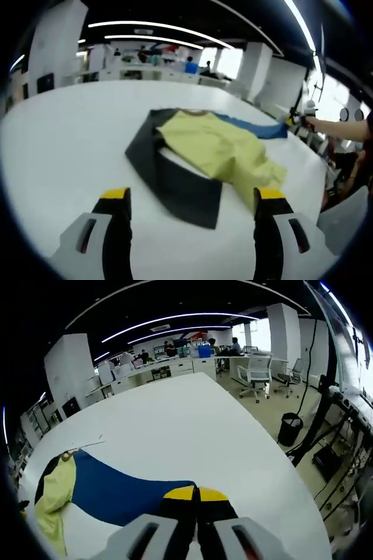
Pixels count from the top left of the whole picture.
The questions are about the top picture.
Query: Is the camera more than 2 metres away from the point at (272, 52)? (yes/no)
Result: yes
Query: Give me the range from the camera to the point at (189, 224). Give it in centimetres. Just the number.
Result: 13.5
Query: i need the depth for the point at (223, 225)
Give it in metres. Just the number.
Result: 0.139
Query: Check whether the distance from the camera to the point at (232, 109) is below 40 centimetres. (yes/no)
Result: no
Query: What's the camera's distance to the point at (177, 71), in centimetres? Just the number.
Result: 207.9
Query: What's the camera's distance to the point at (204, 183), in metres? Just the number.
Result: 0.199
